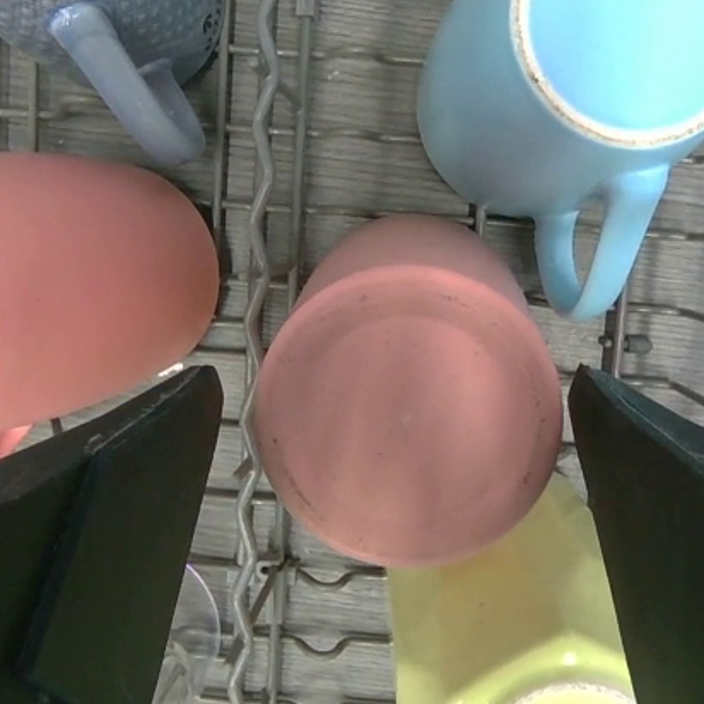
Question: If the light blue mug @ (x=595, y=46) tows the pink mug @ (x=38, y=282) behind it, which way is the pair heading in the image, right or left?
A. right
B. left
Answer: A

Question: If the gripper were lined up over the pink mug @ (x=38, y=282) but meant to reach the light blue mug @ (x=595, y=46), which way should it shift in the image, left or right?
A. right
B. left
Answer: A

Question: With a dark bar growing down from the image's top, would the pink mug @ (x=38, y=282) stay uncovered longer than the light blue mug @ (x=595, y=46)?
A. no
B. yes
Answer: B

